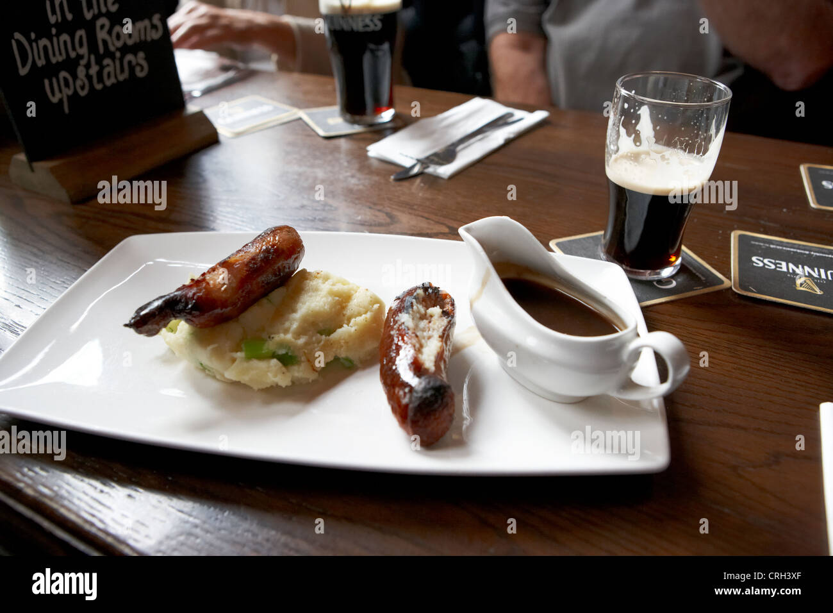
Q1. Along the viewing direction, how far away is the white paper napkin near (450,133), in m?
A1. ~0.691 meters

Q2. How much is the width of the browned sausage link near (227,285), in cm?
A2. ~3.0 centimeters

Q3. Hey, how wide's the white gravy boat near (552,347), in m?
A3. ~0.060 meters

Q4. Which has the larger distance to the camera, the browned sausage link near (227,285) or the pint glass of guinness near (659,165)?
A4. The pint glass of guinness

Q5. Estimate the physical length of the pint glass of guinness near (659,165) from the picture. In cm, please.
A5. ~14.1 centimeters

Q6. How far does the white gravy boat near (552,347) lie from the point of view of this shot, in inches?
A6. ~13.3 inches

